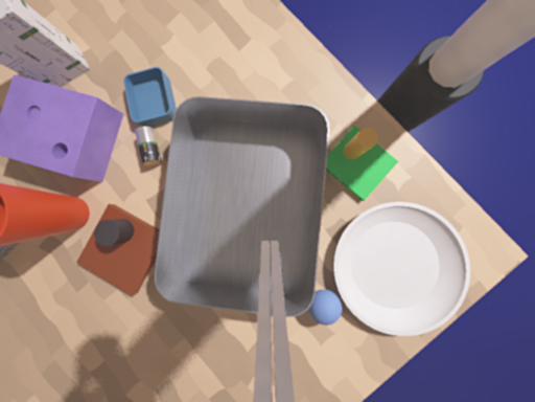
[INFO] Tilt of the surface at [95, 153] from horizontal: 90°
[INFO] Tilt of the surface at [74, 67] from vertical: 0°
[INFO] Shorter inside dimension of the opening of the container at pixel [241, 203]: 18.3 centimetres
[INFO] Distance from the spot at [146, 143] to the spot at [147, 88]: 9.7 centimetres
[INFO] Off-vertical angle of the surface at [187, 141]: 0°
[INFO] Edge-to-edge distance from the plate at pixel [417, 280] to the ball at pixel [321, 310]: 0.5 centimetres
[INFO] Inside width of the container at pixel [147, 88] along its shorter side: 5.6 centimetres
